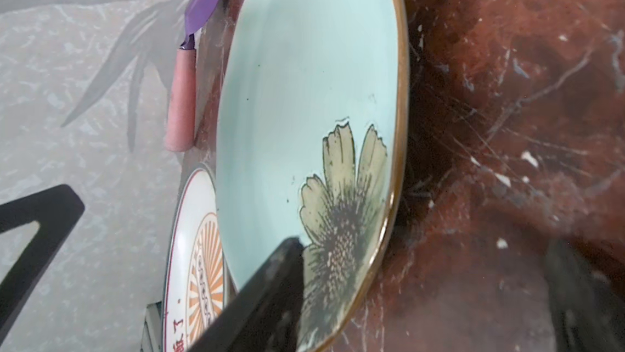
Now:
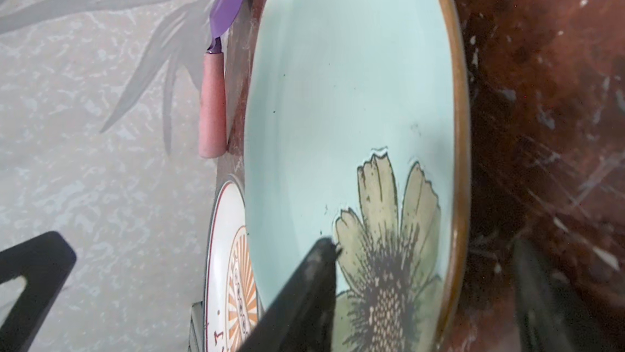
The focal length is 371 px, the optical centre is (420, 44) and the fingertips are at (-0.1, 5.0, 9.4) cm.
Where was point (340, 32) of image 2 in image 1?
[313, 25]
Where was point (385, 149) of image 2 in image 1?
[347, 119]
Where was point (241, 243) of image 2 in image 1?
[206, 230]
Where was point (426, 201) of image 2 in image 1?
[377, 153]
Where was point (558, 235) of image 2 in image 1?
[473, 169]
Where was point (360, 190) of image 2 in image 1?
[325, 157]
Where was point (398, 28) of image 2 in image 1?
[361, 19]
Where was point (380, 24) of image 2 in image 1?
[347, 16]
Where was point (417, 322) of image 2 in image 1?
[365, 247]
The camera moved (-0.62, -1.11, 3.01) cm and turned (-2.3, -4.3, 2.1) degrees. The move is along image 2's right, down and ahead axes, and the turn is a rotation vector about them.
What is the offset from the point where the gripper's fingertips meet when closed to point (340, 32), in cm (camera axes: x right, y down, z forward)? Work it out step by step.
Match in image 1: (313, 25)
Lens distortion: small
With the camera's turn undone = (313, 25) rotated by (2.3, 4.3, -2.1) degrees = (341, 14)
Disparity in y = 14 - 32 = -18 px
Pixels from centre = 14 - 44 = -30 px
Depth = (focal length * move down - pixels from centre * move ahead) / disparity = (371 * (-1.11) - (-30) * 3.01) / (-18) = (-411.81 - (-90.3)) / (-18) = -321.51 / (-18) = 17.9 cm
Right of the camera = (x - centre x) * depth / focal length = (340 - 420) * 17.9 / 371 = -3.9 cm
Down from the camera = (y - centre y) * depth / focal length = (32 - 44) * 17.9 / 371 = -0.6 cm
Offset = (right, down, depth) - fingertips = (-3.9, -0.6, 17.9) - (-0.1, 5.0, 9.4) = (-3.8, -5.6, 8.5) cm
Would closing now pinch that exact spot? no
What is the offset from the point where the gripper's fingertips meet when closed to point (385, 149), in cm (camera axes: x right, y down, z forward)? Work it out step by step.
Match in image 1: (347, 119)
Lens distortion: small
With the camera's turn undone = (347, 119) rotated by (2.3, 4.3, -2.1) degrees = (378, 105)
Disparity in y = 105 - 149 = -44 px
Pixels from centre = 105 - 44 = 61 px
Depth = (focal length * move down - pixels from centre * move ahead) / disparity = (371 * (-1.11) - 61 * 3.01) / (-44) = (-411.81 - 183.61) / (-44) = -595.42 / (-44) = 13.5 cm
Right of the camera ~ -1.3 cm
Down from the camera ~ 3.6 cm
Offset = (right, down, depth) - fingertips = (-1.3, 3.6, 13.5) - (-0.1, 5.0, 9.4) = (-1.2, -1.4, 4.1) cm
Would closing now pinch that exact spot? no
